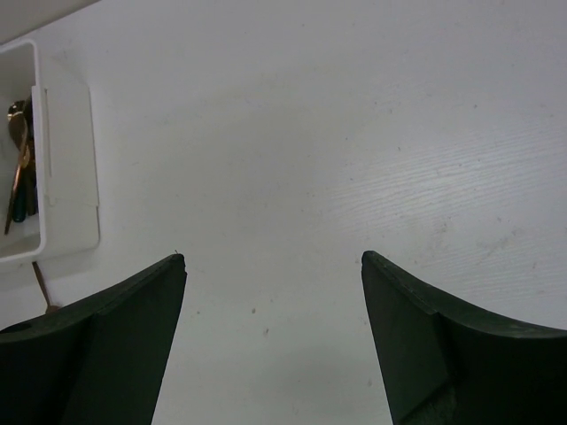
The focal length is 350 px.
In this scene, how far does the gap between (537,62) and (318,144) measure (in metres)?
0.235

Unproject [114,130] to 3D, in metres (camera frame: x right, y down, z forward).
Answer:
(-0.236, -0.117, 0.481)

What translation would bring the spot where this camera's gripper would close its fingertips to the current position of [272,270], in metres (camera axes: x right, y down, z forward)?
(-0.009, 0.043, 0.247)

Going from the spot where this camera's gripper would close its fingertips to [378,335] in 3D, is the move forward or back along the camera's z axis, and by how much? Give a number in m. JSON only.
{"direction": "back", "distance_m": 0.026}

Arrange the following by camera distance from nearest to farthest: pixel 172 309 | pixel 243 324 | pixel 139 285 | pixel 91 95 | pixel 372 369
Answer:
pixel 139 285
pixel 172 309
pixel 372 369
pixel 243 324
pixel 91 95

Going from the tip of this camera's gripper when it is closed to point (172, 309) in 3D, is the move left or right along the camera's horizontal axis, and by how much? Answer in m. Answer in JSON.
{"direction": "left", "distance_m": 0.037}

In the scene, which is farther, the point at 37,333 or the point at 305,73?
the point at 305,73

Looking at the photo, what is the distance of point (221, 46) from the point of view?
45.2 centimetres

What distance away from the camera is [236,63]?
443mm

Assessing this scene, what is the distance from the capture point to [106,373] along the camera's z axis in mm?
84

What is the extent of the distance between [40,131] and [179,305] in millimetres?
378

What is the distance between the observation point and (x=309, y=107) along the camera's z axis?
409 mm

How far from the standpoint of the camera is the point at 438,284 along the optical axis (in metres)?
0.348

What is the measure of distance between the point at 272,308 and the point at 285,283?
0.103 feet

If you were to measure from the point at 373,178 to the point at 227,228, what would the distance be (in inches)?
7.00

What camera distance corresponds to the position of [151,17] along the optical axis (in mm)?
490

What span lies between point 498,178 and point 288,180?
0.712 feet

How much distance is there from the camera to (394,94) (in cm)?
38.5

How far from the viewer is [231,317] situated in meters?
0.402

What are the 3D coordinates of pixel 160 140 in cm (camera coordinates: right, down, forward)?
(-16.3, -9.8, 45.9)

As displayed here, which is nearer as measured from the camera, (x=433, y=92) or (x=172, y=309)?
(x=172, y=309)

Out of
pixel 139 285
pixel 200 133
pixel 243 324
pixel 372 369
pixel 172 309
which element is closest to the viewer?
pixel 139 285

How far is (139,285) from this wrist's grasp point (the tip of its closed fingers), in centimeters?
5.9

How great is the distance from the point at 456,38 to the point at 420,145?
125mm

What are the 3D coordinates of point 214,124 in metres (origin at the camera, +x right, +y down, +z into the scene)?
(-0.089, -0.114, 0.440)

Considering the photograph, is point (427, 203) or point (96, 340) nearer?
point (96, 340)

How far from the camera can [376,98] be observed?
39.0 centimetres
